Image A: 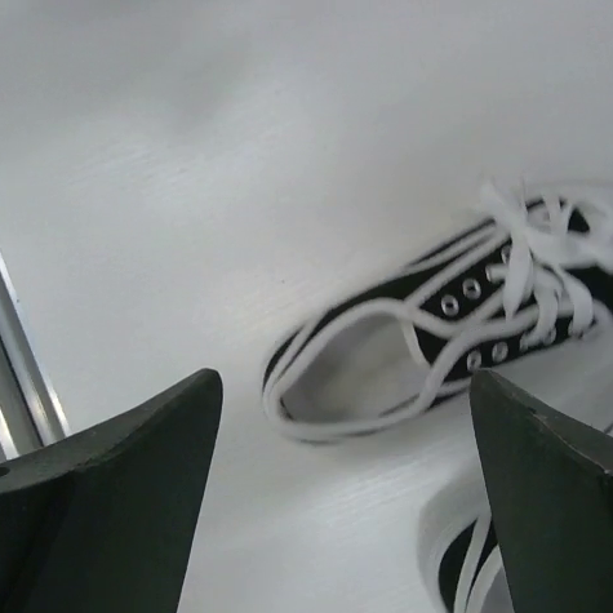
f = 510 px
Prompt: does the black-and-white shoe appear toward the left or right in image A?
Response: right

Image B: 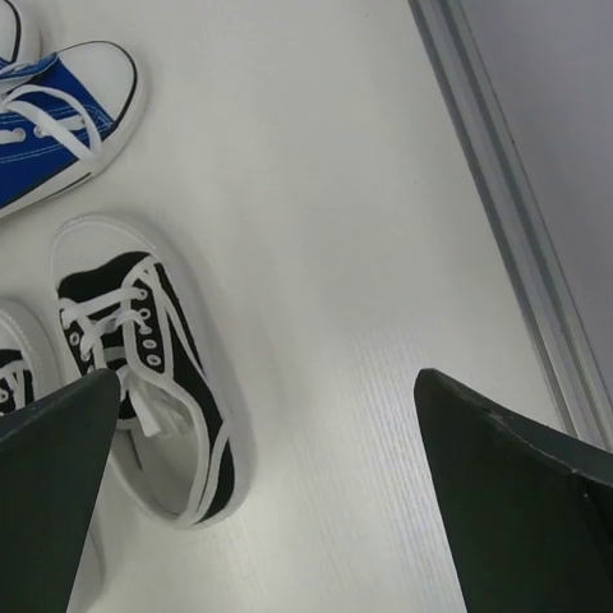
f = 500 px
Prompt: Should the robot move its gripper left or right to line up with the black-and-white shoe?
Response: left

